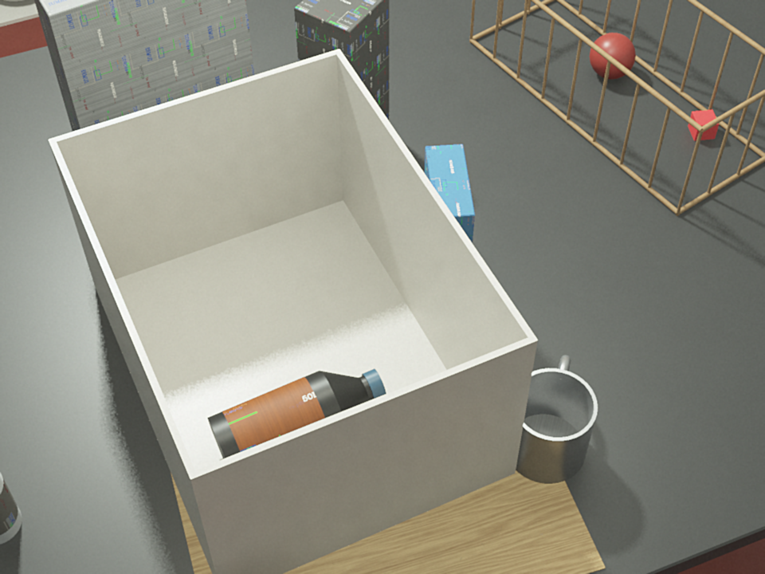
* **point-to-point distance the block located at x=702, y=120–the ball located at x=616, y=50:** 0.138 meters
* **farther from viewpoint the mug located at x=556, y=417 vs the ball located at x=616, y=50:** The ball
* **est. distance the mug located at x=556, y=417 to the bottle located at x=291, y=408:** 0.270 meters
* **pixel x=530, y=459 z-depth:** 1.105 meters
